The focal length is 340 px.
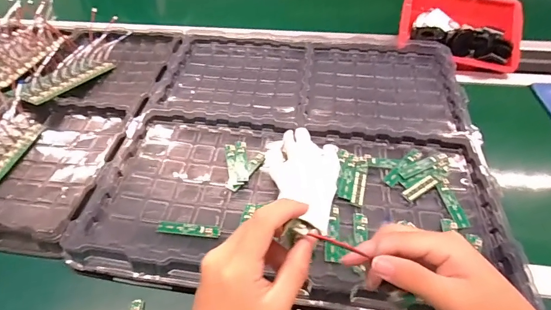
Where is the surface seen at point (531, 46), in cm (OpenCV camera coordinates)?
(99.2, -42.2, 133.9)

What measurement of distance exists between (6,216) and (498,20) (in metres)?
1.020

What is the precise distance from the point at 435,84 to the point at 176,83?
507 millimetres

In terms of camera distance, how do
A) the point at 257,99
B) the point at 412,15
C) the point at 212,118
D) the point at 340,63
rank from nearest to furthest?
the point at 212,118
the point at 257,99
the point at 340,63
the point at 412,15

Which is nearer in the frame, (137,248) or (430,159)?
(137,248)

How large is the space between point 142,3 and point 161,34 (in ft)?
2.591

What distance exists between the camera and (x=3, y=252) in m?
0.459

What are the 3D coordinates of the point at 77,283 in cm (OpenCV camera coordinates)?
(-31.0, 20.0, 51.4)

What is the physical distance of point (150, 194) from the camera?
19.33 inches

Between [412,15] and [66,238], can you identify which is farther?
[412,15]

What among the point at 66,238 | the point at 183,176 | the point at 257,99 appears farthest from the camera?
the point at 257,99

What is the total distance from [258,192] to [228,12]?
3.825 ft

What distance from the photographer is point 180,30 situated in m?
0.793

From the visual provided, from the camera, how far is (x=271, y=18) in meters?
1.384

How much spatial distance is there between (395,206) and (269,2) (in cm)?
111.8

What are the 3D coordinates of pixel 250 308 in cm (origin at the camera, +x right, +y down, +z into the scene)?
(-1.5, 9.4, 20.5)

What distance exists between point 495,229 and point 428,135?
16.5 centimetres

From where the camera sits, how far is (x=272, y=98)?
63.7 cm

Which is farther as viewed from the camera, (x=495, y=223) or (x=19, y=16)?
(x=19, y=16)

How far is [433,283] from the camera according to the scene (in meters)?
0.230

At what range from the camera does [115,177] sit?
0.487m

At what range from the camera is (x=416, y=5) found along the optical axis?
793mm

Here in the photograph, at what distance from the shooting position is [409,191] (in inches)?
19.57
